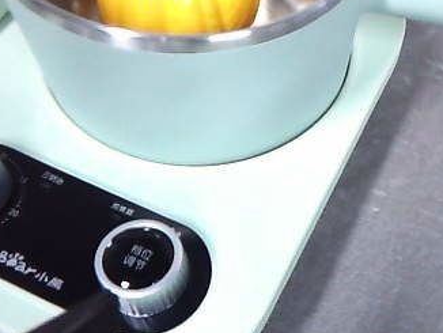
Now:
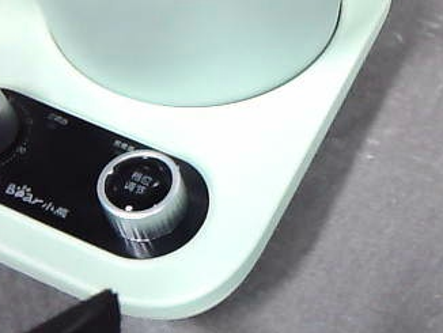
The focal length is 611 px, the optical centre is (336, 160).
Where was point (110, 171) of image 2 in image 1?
[109, 244]
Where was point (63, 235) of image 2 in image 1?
[56, 310]
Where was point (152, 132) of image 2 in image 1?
[154, 195]
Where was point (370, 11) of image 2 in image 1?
[380, 61]
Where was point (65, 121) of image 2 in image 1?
[61, 181]
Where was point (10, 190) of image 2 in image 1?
[1, 259]
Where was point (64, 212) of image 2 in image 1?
[59, 283]
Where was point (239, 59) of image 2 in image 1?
[247, 121]
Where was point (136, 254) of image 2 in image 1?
[135, 329]
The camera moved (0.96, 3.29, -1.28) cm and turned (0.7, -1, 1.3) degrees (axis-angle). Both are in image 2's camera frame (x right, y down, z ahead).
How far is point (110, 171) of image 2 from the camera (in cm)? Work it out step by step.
Match in image 1: (109, 244)
Lens distortion: small
With the camera's turn undone = (109, 244) rotated by (-0.7, 1, -1.3) degrees = (123, 256)
Parallax in y = 256 − 171 = 85 px
Pixels from centre = 256 − 160 = 96 px
Depth = (focal length × move down − pixels from centre × move ahead) ÷ parallax = (611 × 3.29 − 96 × (-1.28)) ÷ 85 = (2010.19 − (-122.88)) ÷ 85 = 2133.07 ÷ 85 = 25.1 cm
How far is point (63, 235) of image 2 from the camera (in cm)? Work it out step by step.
Match in image 1: (56, 310)
Lens distortion: small
With the camera's turn undone = (56, 310) rotated by (-0.7, 1, -1.3) degrees = (71, 323)
Parallax in y = 323 − 235 = 88 px
Pixels from centre = 323 − 160 = 163 px
Depth = (focal length × move down − pixels from centre × move ahead) ÷ parallax = (611 × 3.29 − 163 × (-1.28)) ÷ 88 = (2010.19 − (-208.64)) ÷ 88 = 2218.83 ÷ 88 = 25.2 cm
